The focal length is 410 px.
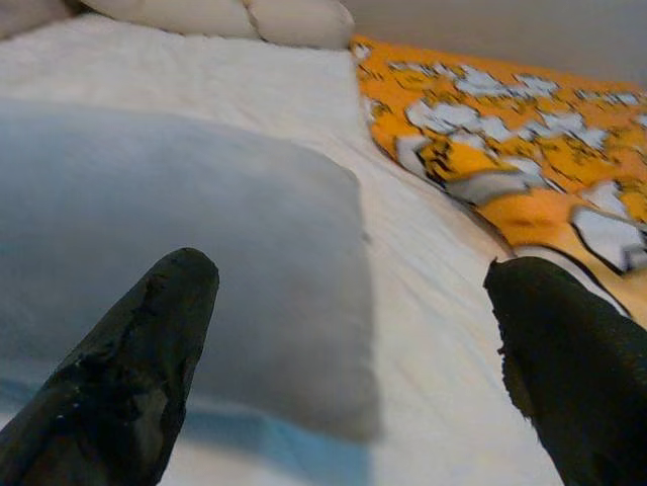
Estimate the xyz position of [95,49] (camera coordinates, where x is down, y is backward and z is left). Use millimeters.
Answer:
(-389, -834, 457)

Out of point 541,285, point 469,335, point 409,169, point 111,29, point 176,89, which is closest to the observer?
point 541,285

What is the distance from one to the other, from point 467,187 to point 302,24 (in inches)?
28.93

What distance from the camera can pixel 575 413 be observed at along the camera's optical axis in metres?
0.069

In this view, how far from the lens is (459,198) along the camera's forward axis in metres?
0.525

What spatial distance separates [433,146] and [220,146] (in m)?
0.377

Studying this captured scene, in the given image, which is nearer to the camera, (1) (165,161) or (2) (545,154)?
(1) (165,161)

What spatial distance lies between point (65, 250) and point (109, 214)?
2.7 cm

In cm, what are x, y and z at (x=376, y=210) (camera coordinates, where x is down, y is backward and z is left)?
(-3.7, -50.5, -6.8)

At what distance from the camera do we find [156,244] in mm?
209

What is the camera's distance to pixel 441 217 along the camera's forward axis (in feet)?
1.667

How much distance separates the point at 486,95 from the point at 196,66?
617 millimetres

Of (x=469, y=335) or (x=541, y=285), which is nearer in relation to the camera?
(x=541, y=285)

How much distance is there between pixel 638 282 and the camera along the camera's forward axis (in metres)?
0.376

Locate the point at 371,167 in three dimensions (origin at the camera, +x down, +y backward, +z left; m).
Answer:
(-0.105, -0.590, -0.072)

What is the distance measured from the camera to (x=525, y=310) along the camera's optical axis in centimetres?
8.4

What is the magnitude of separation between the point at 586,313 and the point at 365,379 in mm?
155

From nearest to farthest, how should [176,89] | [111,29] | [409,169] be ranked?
1. [409,169]
2. [176,89]
3. [111,29]

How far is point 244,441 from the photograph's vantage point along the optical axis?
0.270 metres

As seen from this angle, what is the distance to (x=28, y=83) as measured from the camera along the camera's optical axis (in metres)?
0.666

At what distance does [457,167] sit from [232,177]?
0.363m

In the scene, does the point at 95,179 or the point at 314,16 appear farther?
the point at 314,16

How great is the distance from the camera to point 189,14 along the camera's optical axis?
991 millimetres
